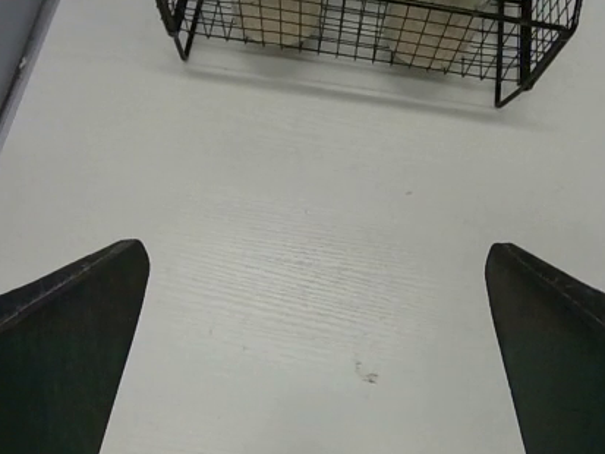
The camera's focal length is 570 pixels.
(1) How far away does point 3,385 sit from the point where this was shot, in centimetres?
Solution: 9.3
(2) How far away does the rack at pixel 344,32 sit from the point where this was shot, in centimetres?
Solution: 43.7
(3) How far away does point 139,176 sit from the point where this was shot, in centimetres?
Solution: 41.3
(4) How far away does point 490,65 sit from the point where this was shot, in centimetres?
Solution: 43.0
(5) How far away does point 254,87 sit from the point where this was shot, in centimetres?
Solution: 42.8
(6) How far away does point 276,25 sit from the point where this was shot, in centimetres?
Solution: 38.1
